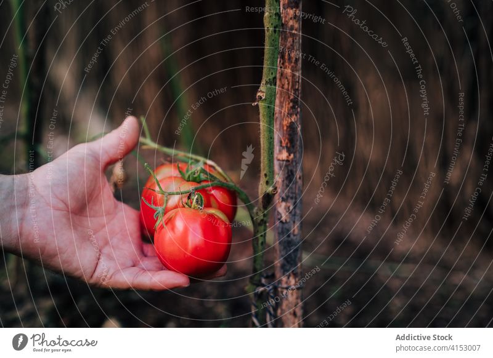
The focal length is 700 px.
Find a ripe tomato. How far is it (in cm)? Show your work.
Pixel: (193, 241)
Endpoints: (154, 245), (230, 236)
Apparent span = sqrt((230 - 154)^2 + (245 - 236)^2) = 77 px
True span ≈ 6.6 cm
Depth = focal length * true span / apparent span = 700 * 6.6 / 77 = 60.0 cm
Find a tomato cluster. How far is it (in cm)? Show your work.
Pixel: (188, 222)
Endpoints: (169, 164), (207, 275)
Apparent span = sqrt((207 - 169)^2 + (275 - 164)^2) = 117 px
True span ≈ 10.3 cm
Depth = focal length * true span / apparent span = 700 * 10.3 / 117 = 61.6 cm
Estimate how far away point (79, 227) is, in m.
0.689
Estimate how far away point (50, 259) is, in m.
0.667
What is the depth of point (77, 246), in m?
0.670
